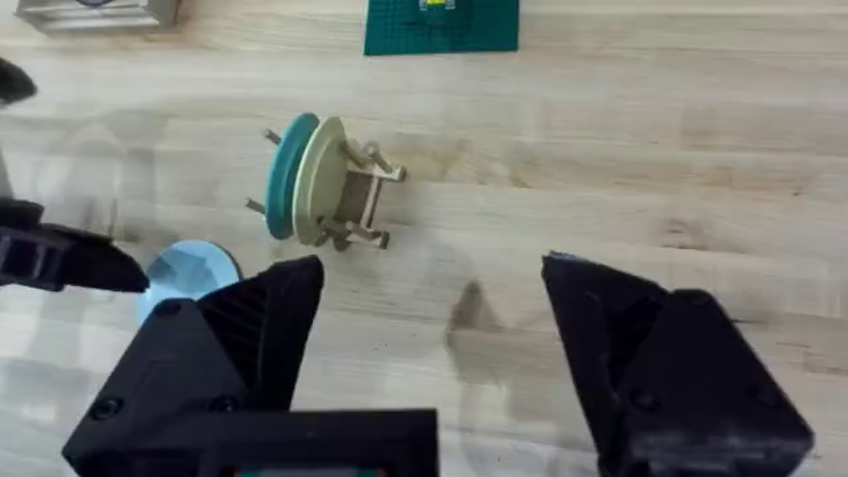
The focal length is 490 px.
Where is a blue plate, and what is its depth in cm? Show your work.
Pixel: (301, 127)
Edge pixels: (273, 235), (301, 115)
Size in the image = √((301 − 273)² + (235 − 115)²) = 123 px
True size ≈ 10.2 cm
Distance = focal length × true size / size in the image = 490 × 10.2 / 123 = 40.6 cm
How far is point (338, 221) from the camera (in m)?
0.483
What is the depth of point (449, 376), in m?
0.439
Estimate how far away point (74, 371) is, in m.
0.509
